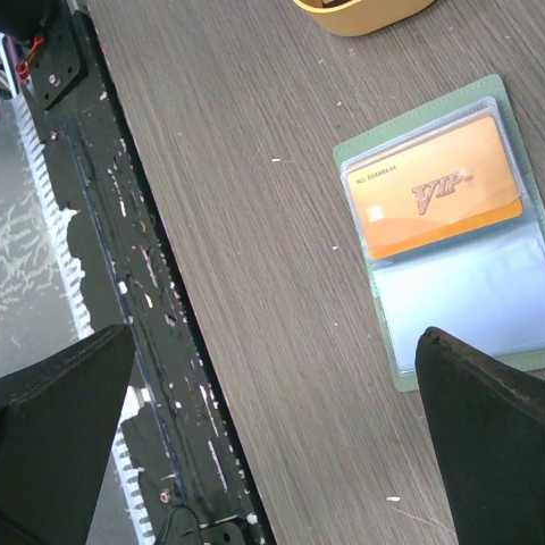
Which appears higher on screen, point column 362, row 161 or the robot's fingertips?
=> point column 362, row 161
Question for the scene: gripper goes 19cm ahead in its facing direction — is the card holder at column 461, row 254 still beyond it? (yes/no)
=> no
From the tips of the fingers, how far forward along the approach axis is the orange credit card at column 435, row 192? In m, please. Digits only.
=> 0.126
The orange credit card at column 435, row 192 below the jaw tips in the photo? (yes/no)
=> no
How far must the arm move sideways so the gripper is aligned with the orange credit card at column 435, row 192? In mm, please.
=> 88 right
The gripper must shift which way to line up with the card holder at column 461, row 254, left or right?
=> right
